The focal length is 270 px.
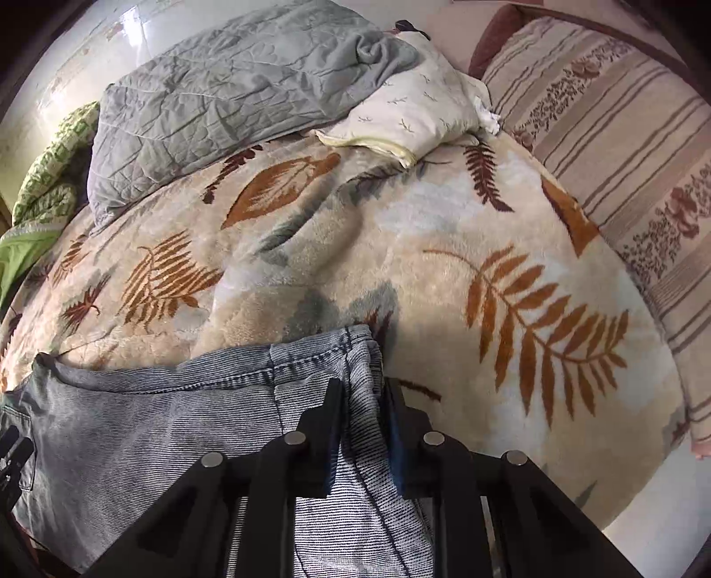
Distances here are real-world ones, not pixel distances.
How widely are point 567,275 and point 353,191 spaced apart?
0.218 metres

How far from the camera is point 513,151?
11.79 inches

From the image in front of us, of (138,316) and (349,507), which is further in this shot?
(138,316)

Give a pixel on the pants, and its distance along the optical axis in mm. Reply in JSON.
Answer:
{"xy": [155, 422], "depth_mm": 130}

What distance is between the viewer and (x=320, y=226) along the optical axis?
217 mm

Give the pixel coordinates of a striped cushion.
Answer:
(622, 156)

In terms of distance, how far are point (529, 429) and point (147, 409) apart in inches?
9.86

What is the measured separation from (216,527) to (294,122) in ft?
1.512

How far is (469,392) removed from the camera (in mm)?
149

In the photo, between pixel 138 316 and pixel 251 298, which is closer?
pixel 251 298

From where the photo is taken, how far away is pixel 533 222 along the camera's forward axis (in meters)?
0.214

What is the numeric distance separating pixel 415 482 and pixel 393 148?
315mm

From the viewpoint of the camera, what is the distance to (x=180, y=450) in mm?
116

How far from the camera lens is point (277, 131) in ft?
1.136

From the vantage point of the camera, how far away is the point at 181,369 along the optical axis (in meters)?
0.154

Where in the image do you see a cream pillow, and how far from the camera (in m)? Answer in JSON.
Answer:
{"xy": [413, 111], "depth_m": 0.271}

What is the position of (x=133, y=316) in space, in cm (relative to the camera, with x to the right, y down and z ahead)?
(-22.1, 0.2, 19.9)

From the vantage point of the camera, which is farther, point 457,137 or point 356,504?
point 457,137

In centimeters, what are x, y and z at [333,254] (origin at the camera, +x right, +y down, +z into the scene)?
(-2.1, -4.7, 21.0)

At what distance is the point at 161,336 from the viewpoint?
0.185 metres
